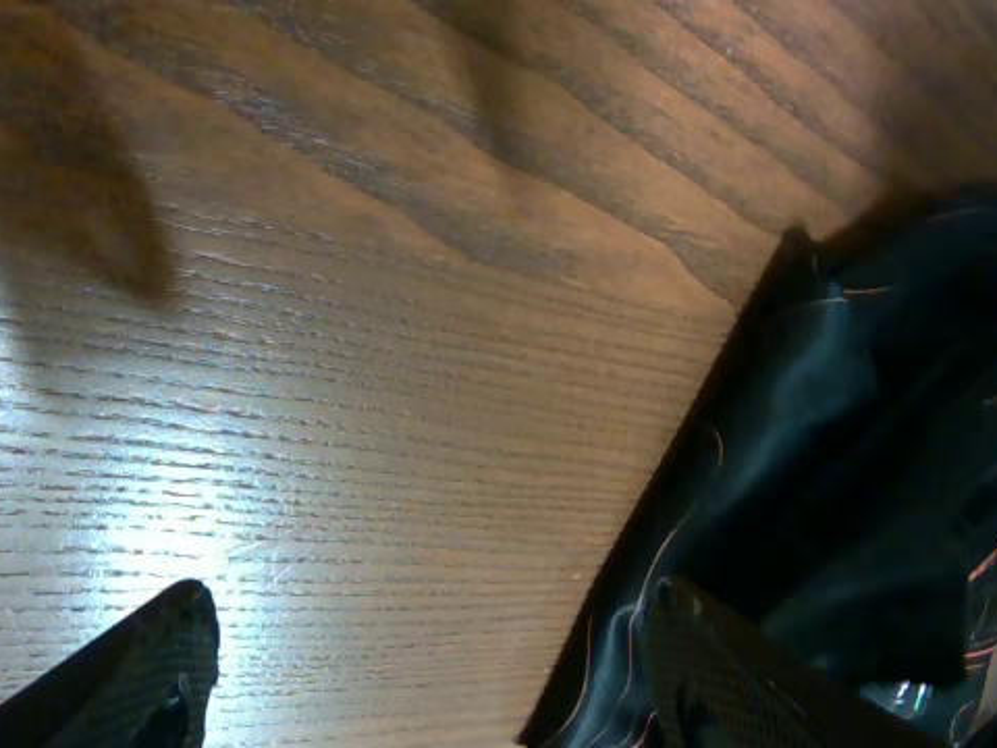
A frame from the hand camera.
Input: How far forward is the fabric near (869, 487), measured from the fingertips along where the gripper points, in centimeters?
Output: 10.2 cm
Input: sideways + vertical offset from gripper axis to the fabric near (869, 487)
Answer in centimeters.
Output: 13.7 cm to the right / 5.1 cm down
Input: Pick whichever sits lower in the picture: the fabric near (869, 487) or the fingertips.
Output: the fingertips
